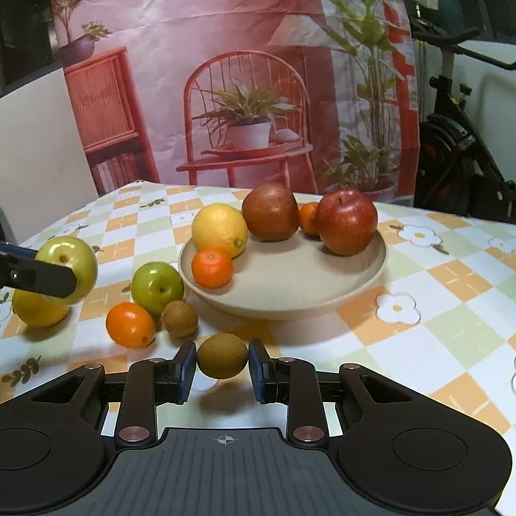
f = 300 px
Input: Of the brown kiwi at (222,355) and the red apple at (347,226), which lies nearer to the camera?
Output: the brown kiwi
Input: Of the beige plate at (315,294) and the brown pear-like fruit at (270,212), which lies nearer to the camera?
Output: the beige plate
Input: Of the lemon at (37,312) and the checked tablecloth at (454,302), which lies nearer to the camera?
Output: the checked tablecloth
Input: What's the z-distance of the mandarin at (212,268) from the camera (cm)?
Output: 25.3 centimeters
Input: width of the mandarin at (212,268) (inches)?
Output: 1.4 inches
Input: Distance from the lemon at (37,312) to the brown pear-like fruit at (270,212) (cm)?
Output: 24.6 centimeters
